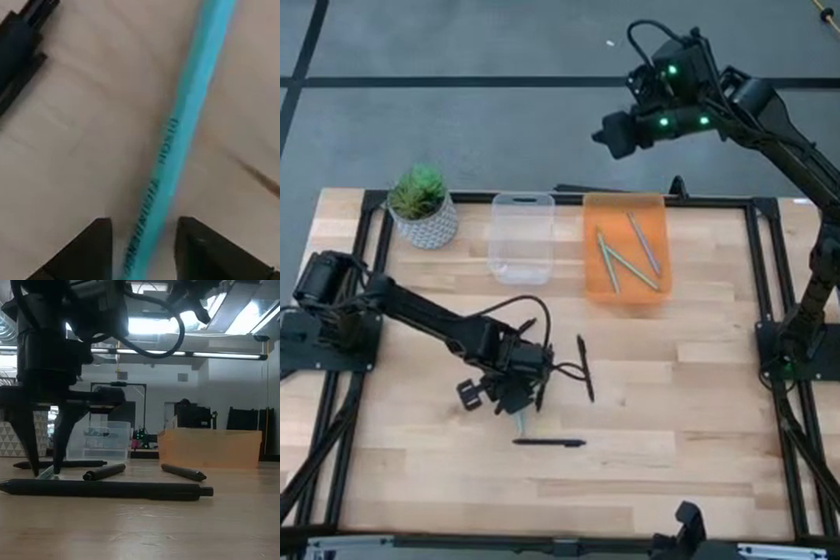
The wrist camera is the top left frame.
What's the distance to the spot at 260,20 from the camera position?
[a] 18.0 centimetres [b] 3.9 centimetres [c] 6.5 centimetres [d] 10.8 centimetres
d
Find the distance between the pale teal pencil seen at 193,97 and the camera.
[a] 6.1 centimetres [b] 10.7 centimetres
b
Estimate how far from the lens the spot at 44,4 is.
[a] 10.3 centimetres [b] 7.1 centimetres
a
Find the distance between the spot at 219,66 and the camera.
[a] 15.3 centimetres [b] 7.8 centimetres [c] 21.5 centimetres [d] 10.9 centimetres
d
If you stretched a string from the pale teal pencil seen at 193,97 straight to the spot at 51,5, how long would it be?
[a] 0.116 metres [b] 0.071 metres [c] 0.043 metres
c
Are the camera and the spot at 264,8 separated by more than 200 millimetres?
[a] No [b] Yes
a
